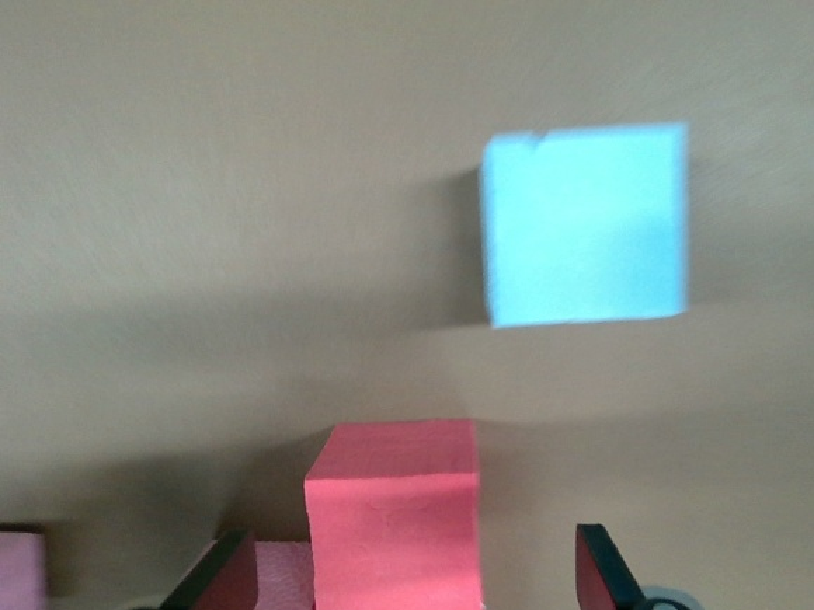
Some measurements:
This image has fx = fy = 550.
<question>If this shot were displayed unmirrored, unlike a selfie preview, is the light blue block seen at [584, 204] on the right or left of the red block seen at [390, 487]?
1. left
2. right</question>
<answer>2.</answer>
<question>Scanning the image like a line of Arabic text, which would you come to first, the light blue block seen at [584, 204] or the red block seen at [390, 487]?
1. the red block
2. the light blue block</question>
<answer>2.</answer>
